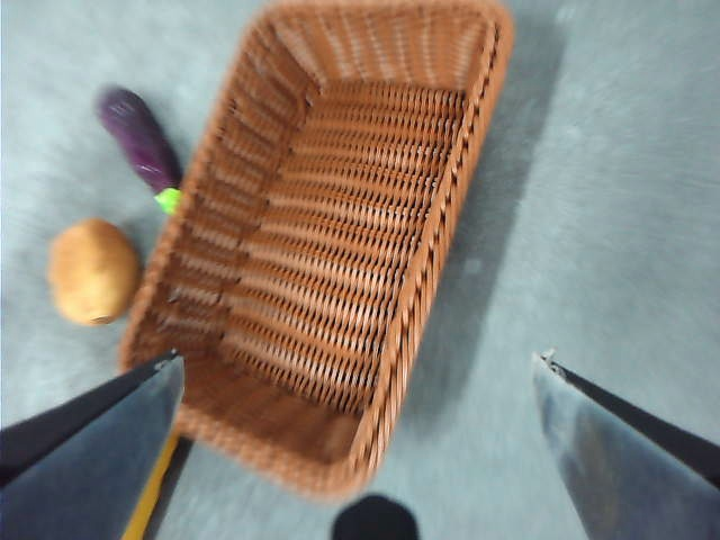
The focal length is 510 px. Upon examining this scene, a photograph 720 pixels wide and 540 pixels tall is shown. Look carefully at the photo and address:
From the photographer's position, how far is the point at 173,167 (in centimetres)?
41.3

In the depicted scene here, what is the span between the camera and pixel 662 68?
0.304m

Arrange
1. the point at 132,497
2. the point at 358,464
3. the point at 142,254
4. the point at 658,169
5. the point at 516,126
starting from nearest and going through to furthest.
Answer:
the point at 132,497
the point at 358,464
the point at 658,169
the point at 516,126
the point at 142,254

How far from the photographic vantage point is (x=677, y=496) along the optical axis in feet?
0.268

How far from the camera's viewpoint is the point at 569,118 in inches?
12.49

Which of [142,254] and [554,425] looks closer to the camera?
[554,425]

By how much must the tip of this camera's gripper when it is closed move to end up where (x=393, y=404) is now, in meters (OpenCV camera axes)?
(0.012, 0.040, 0.113)

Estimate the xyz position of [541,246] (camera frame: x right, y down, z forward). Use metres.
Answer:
(0.103, -0.013, 0.304)

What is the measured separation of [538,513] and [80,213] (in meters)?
0.441

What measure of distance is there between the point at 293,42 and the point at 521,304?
238mm

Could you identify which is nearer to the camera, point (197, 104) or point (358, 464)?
point (358, 464)

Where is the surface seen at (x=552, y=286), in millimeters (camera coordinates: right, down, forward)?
(107, 10, 296)

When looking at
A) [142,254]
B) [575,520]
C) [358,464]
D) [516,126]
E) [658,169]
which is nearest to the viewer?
[358,464]

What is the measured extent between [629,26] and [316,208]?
0.232 m

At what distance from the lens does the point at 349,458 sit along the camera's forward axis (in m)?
0.239

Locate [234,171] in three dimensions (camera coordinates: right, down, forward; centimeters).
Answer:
(-9.3, -6.7, 35.0)

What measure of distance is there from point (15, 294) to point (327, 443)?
1.230 feet

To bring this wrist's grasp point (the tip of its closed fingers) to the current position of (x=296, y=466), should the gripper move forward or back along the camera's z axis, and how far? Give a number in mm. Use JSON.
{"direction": "forward", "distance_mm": 109}

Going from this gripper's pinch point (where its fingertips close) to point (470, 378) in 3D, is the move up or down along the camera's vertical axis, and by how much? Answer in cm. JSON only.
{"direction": "down", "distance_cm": 4.0}

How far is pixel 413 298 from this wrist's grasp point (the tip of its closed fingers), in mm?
121

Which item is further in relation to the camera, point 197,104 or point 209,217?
point 197,104

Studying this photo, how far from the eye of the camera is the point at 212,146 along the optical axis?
336 mm

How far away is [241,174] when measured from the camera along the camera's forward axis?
354 mm

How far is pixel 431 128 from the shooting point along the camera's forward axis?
1.129 ft

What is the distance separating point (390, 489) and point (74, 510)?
0.246 meters

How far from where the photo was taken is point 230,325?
363 mm
